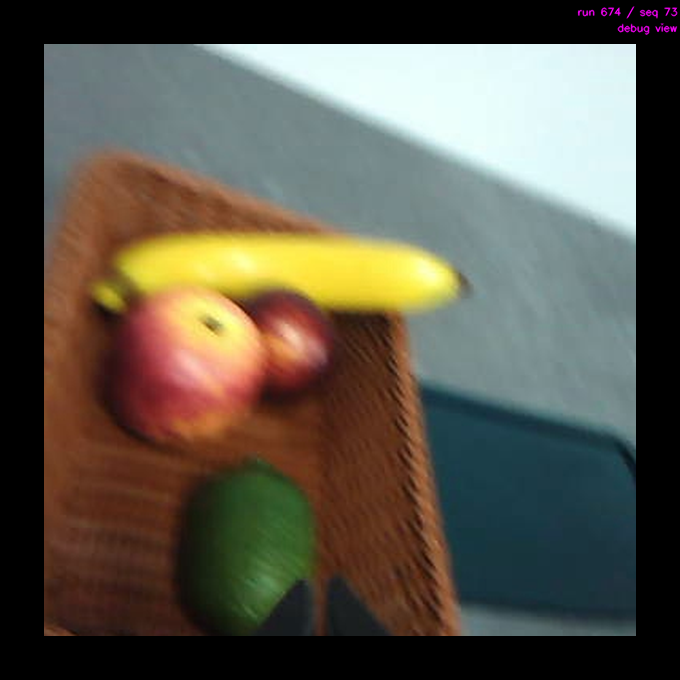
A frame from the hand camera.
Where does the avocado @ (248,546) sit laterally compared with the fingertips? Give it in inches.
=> 1.2 inches to the left.
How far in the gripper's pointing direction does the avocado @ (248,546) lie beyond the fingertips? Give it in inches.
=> 5.8 inches.
